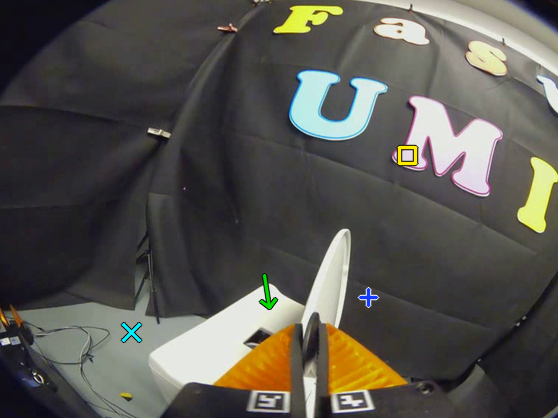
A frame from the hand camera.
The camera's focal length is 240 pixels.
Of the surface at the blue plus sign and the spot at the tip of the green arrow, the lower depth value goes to the spot at the tip of the green arrow.
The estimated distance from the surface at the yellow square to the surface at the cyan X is 59.8 inches.
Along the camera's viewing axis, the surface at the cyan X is 36.5 inches out.
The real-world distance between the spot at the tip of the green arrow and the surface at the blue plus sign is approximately 16.1 inches.
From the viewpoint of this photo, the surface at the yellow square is 25.2 inches away.
